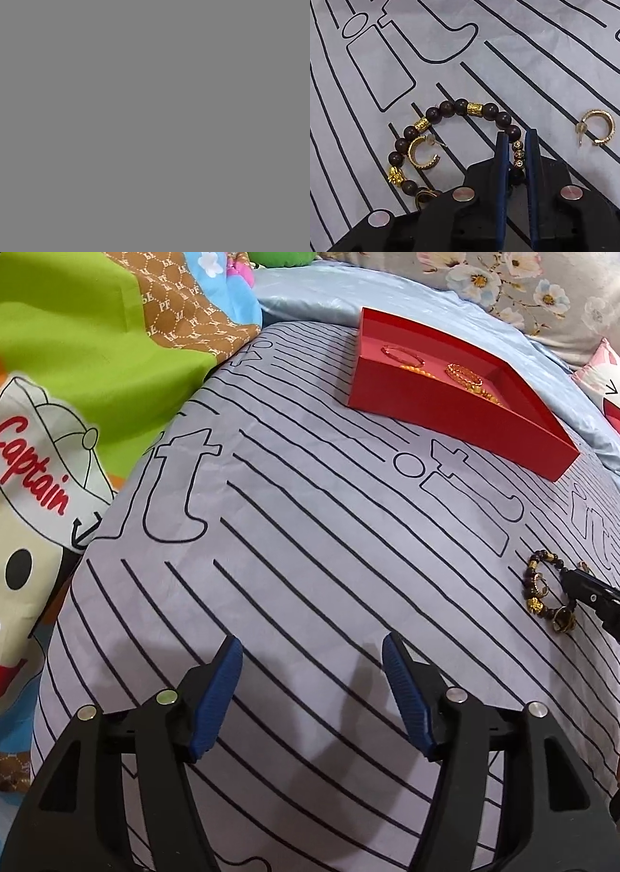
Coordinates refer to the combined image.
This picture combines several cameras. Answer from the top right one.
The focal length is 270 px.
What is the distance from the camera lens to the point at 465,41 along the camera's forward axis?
0.161 meters

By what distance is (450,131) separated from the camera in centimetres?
14.3

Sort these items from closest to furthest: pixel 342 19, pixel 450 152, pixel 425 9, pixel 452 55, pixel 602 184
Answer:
pixel 602 184, pixel 450 152, pixel 452 55, pixel 425 9, pixel 342 19

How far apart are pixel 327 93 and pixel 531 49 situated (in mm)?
145

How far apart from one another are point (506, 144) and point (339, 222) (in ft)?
0.360

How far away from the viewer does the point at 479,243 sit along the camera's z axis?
0.070m

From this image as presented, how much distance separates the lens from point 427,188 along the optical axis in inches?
5.35

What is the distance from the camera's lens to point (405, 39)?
0.581ft

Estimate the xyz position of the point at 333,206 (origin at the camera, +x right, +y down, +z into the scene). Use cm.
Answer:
(-8.1, 5.1, 14.8)

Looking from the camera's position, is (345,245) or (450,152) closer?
(345,245)

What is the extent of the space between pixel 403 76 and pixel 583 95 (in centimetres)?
10.5

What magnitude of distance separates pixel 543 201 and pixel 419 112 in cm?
9.5

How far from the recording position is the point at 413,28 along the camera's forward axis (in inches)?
7.03

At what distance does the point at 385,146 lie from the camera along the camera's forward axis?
15.2 cm

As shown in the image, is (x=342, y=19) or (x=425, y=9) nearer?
(x=425, y=9)

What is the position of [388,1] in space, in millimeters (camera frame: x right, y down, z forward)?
(-66, -96, 200)

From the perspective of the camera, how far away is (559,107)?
0.425 ft
